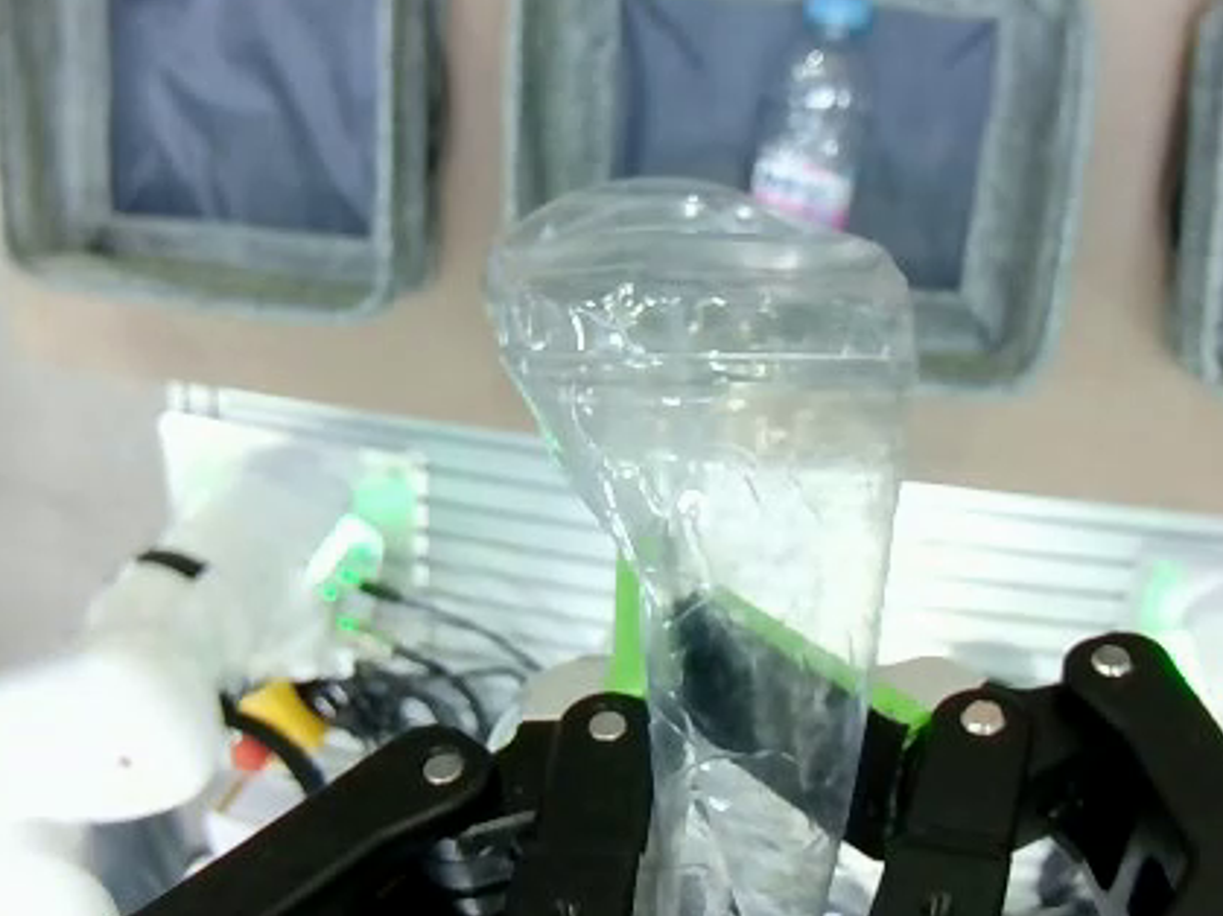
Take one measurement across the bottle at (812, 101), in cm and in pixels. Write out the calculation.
Physical span ≈ 4.6 cm
Endpoints: (781, 94), (866, 115)
Span in the image = sqrt((866 - 781)^2 + (115 - 94)^2) = 88 px
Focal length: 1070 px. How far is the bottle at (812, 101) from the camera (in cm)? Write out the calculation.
Depth = focal length * physical span / span in the image = 1070 * 4.6 / 88 = 55.9 cm
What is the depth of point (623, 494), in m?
0.120
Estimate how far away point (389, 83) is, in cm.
53.1
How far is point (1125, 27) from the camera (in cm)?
53.5
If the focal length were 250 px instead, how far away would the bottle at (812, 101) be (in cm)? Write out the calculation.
Depth = focal length * physical span / span in the image = 250 * 4.6 / 88 = 13.1 cm
